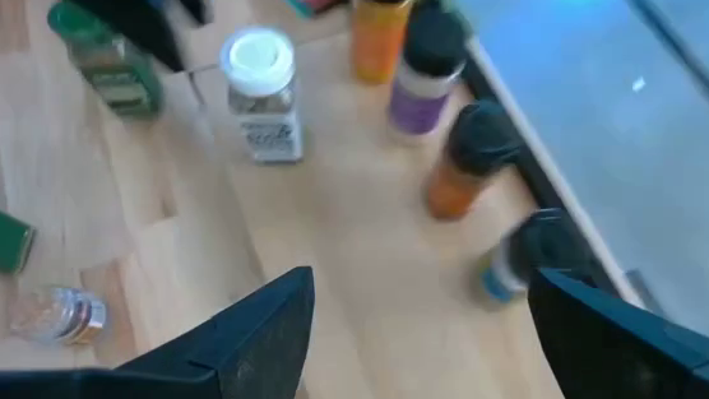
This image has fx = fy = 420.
How far is it, along the gripper's heading, from the fingertips to the green-labelled jar @ column 115, row 66? Don't use digits.

Twenty-six centimetres.

gripper axis vs the white cap: inside 5 centimetres?

No.

For the gripper to line up with the purple-labelled jar @ column 432, row 60, what vertical move in the gripper's own frame is needed? Don't use digits.

Up five centimetres.

